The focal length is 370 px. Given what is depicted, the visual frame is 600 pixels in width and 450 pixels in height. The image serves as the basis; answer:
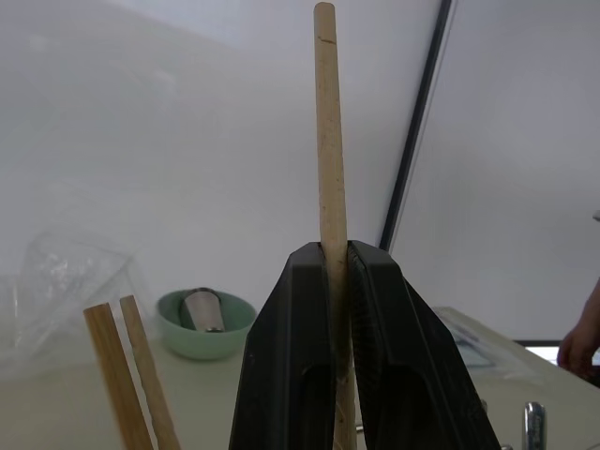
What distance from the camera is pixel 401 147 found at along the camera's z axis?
87.3 cm

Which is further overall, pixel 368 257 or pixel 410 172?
pixel 410 172

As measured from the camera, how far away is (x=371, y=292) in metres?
0.070

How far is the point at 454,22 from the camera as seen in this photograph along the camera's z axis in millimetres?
823

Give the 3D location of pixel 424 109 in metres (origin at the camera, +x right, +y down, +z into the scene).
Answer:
(0.289, -0.273, 0.858)

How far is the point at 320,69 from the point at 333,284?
60 mm

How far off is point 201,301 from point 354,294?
0.519 m

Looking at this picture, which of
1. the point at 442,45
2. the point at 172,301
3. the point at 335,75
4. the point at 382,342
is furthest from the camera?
the point at 442,45

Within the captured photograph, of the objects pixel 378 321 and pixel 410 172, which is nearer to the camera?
pixel 378 321

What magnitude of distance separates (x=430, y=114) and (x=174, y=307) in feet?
2.289

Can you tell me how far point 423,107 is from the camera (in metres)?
0.857

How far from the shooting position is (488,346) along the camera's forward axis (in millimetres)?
765

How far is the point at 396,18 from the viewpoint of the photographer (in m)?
0.789

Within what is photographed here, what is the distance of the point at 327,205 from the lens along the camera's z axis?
3.74 inches

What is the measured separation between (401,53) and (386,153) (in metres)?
0.219

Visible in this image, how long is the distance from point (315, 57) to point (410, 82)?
820mm

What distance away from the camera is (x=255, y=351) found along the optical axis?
0.064 metres

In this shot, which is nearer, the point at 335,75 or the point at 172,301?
the point at 335,75

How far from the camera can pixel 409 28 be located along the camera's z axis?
80.5 cm

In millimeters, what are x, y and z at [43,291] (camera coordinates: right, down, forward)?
(-297, 75, 423)

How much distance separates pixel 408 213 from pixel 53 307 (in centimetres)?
75.4

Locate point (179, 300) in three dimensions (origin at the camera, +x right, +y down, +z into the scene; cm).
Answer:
(-18.3, 11.3, 56.2)

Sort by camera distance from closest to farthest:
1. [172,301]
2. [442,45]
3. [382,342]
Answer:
[382,342] → [172,301] → [442,45]
